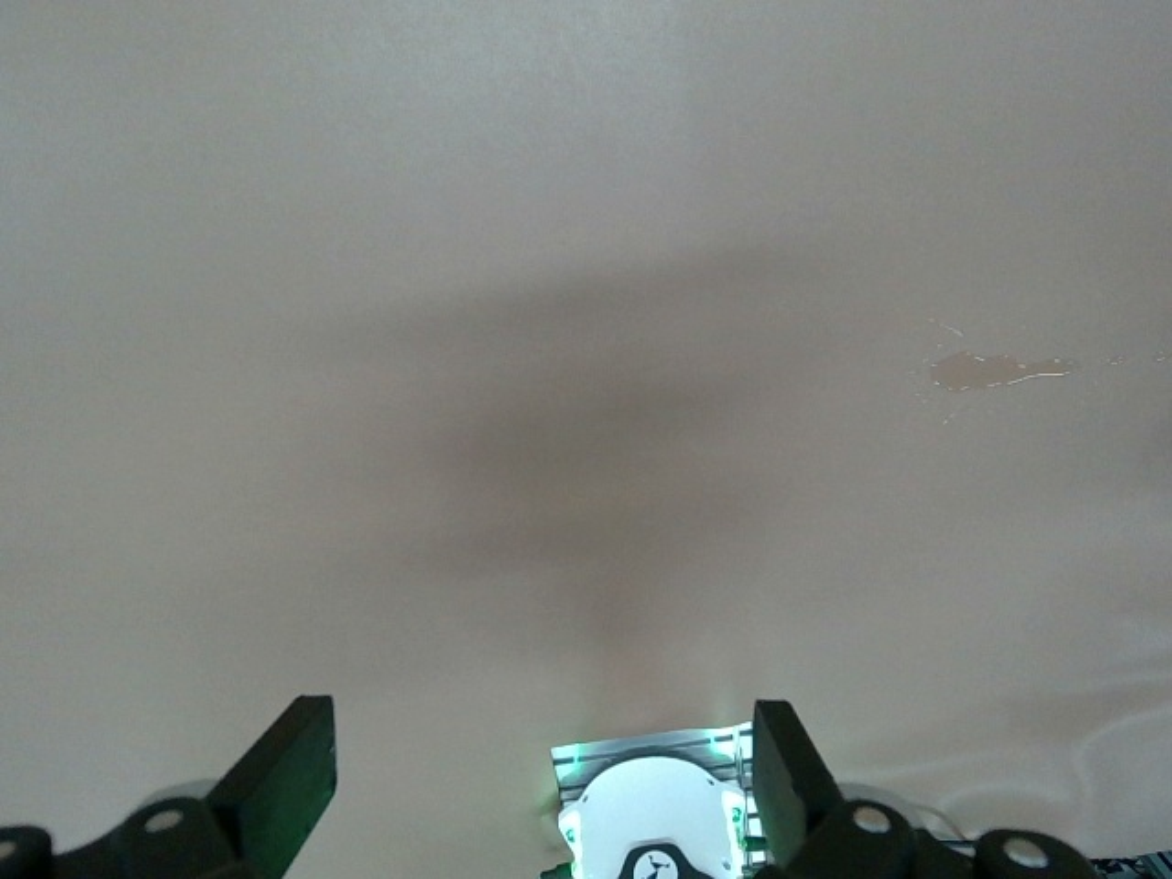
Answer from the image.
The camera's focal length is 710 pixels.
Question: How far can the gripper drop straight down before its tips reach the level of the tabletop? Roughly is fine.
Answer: 38 centimeters

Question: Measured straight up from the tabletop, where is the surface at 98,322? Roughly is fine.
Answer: 0 centimeters

